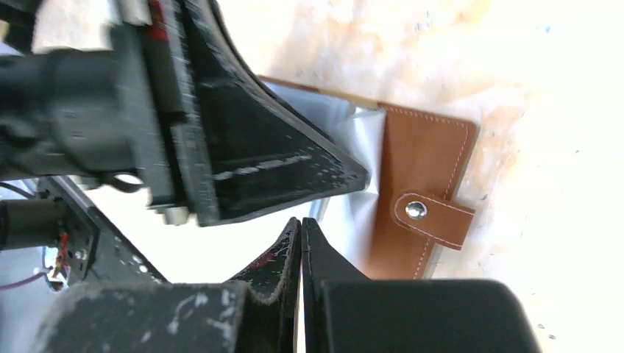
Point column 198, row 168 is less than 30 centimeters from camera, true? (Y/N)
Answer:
Y
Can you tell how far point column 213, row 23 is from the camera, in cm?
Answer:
Roughly 11.7 centimeters from the viewpoint.
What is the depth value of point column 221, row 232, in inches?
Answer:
Somewhere near 10.6 inches.
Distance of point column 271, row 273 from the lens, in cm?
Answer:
The depth is 8.4 centimeters.
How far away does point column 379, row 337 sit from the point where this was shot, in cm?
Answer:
Depth: 3.0 centimeters.
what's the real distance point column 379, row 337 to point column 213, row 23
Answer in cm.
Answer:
Straight line: 12.1 centimeters.
